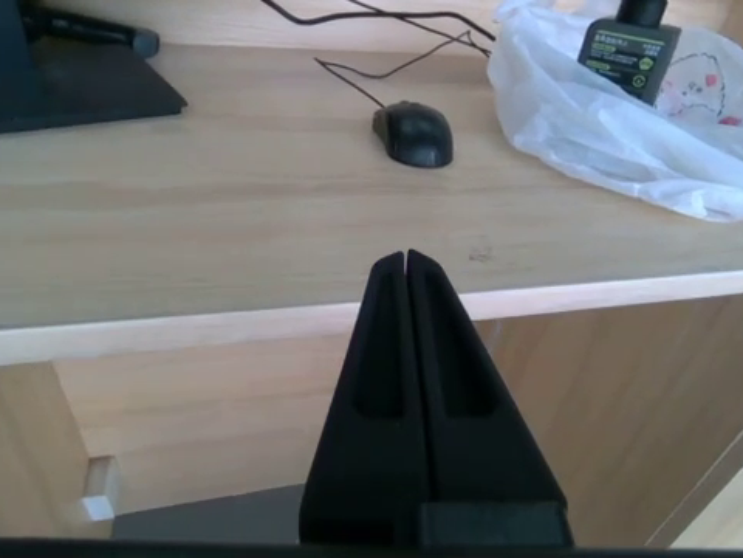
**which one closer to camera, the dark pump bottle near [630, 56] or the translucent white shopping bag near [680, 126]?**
the translucent white shopping bag

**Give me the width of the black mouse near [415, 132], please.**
approximately 5.8 centimetres

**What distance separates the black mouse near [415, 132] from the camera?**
approximately 37.6 centimetres

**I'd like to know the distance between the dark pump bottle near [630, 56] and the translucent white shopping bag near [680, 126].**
approximately 9.3 centimetres

